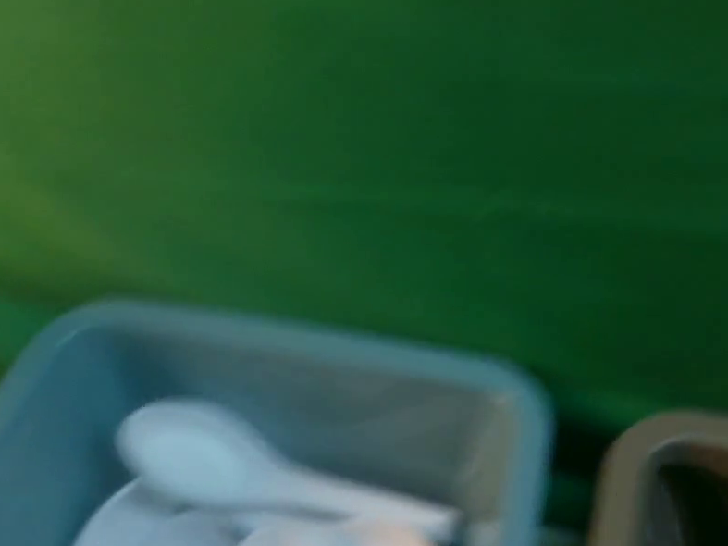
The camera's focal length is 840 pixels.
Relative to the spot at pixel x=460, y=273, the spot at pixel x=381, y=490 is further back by 7.0 cm.
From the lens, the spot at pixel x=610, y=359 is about 31.7 cm away.
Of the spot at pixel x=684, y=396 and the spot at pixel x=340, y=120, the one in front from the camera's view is the spot at pixel x=340, y=120.
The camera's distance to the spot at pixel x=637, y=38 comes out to 22.3 cm.
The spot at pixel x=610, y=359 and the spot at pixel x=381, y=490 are 12.5 cm apart.
